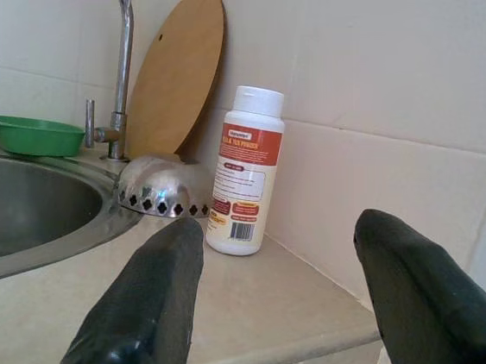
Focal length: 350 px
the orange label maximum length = 93mm
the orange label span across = 47mm
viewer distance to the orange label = 280mm
